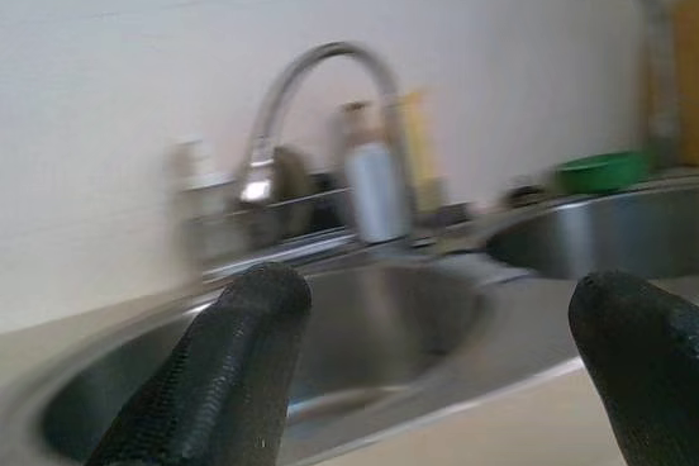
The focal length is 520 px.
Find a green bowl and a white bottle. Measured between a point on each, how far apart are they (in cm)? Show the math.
Green bowl: at (600, 170), depth ≈ 74.7 cm
White bottle: at (377, 190), depth ≈ 68.5 cm
Gap in the image plane ≈ 32.2 cm
Depth gap = 74.7 − 68.5 = 6.2 cm
Total distance = √(gap in the image plane² + depth gap²) = √(32.2² + 6.2²) = 32.8 cm
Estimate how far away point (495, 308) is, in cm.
39.4
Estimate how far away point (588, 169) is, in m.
0.756
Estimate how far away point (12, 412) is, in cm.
38.6
